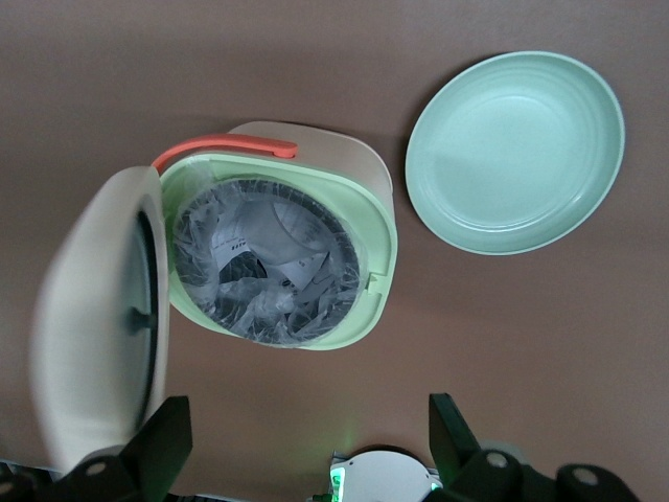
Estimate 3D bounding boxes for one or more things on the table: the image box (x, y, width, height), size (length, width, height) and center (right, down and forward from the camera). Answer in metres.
green plate: [407, 51, 218, 204], [0.194, 0.193, 0.021], [0.173, -0.089, 0.399] m

